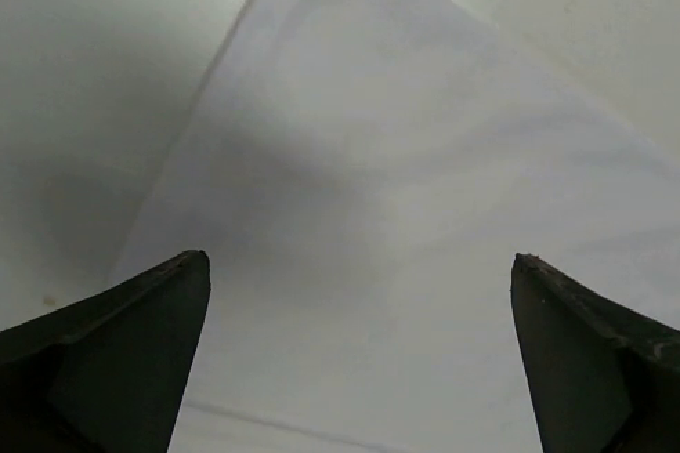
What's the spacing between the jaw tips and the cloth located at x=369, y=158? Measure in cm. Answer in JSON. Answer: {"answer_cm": 11.1}
